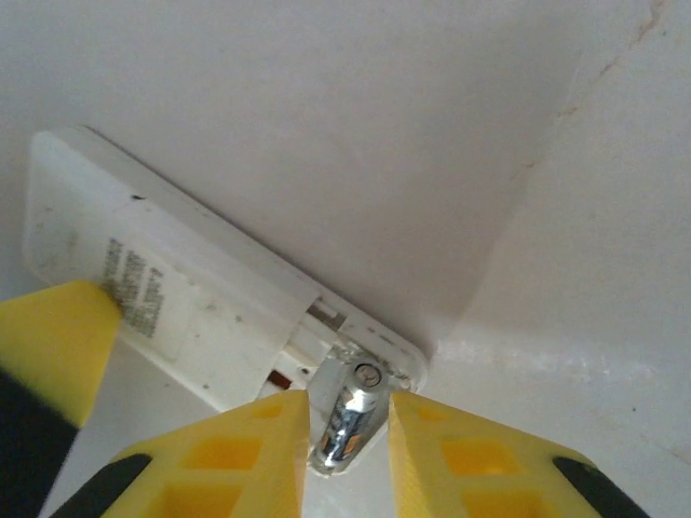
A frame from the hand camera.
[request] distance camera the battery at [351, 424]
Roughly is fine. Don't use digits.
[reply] eleven centimetres
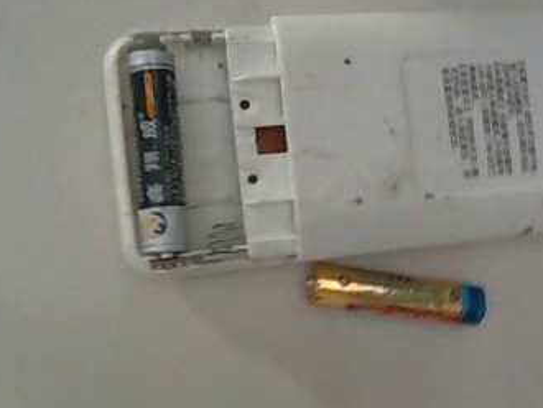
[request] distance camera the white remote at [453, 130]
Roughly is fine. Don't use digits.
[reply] fourteen centimetres
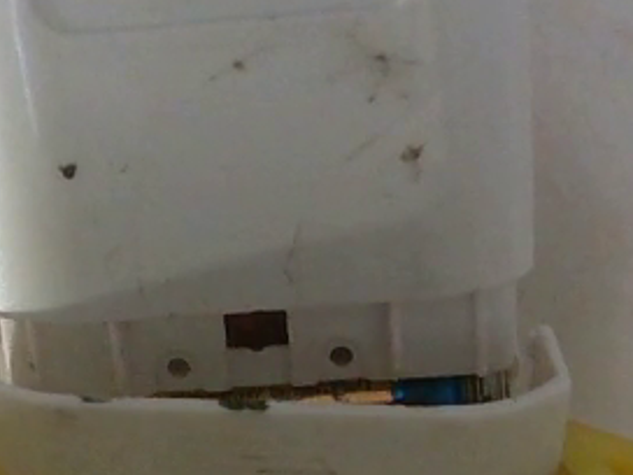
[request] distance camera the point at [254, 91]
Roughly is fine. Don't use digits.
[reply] eight centimetres
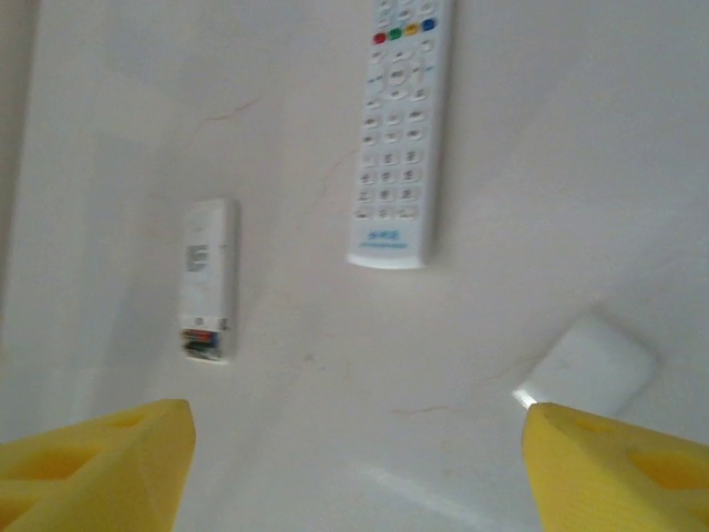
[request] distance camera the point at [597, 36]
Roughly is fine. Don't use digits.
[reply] twenty-one centimetres
